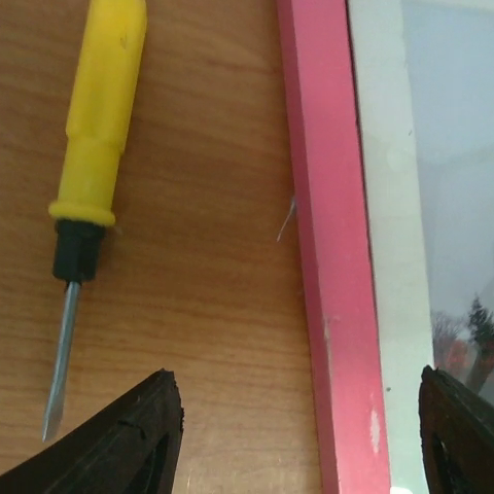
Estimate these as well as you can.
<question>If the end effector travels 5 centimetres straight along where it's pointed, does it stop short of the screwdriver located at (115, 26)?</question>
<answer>yes</answer>
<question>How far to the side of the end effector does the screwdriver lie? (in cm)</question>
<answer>left: 5.9</answer>
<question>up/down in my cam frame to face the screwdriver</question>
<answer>up</answer>
